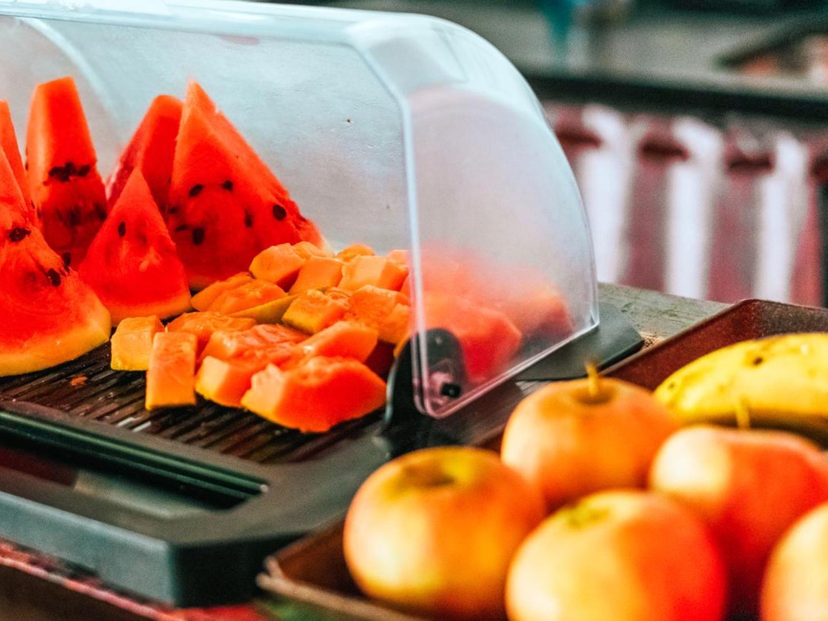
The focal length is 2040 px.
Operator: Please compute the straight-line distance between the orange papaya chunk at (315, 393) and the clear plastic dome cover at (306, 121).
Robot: 21.8 cm
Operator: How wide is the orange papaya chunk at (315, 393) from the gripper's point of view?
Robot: 3.5 cm
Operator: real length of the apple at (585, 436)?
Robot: 7.1 cm
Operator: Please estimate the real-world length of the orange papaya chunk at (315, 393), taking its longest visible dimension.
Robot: 6.7 cm
